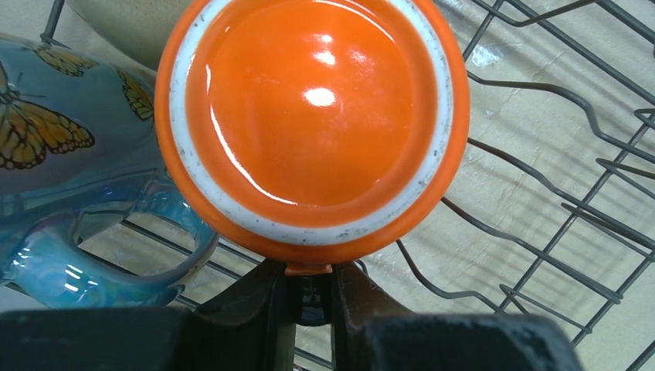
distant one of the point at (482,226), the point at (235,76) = The point at (482,226).
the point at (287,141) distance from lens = 8.5 cm.
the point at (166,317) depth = 3.3 cm.
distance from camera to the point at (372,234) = 8.5 cm.
